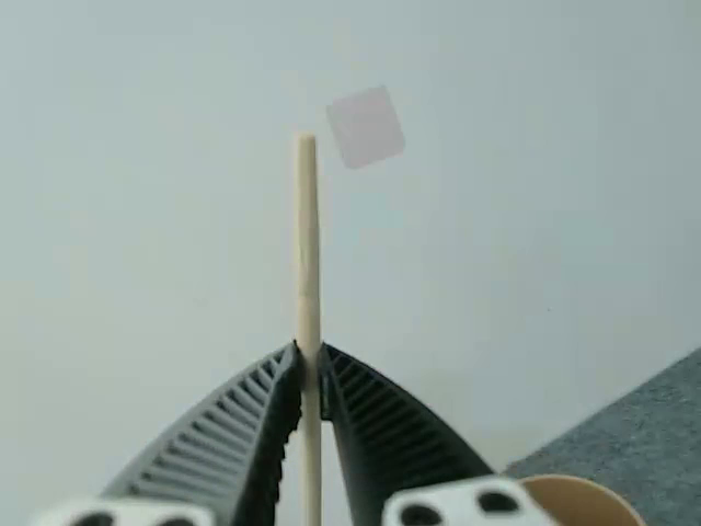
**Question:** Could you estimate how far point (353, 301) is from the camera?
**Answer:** 17.4 in

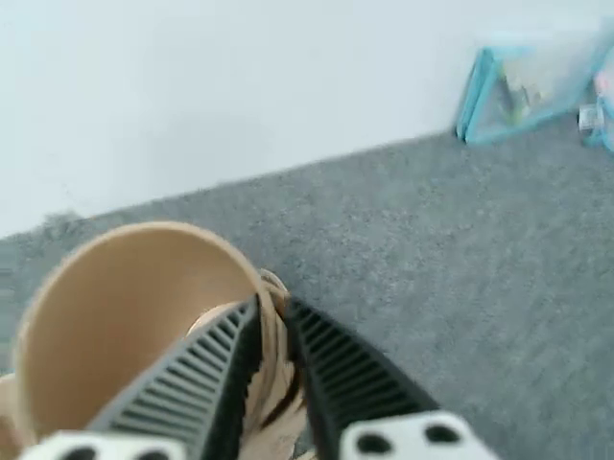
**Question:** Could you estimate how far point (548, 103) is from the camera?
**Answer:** 23.3 in

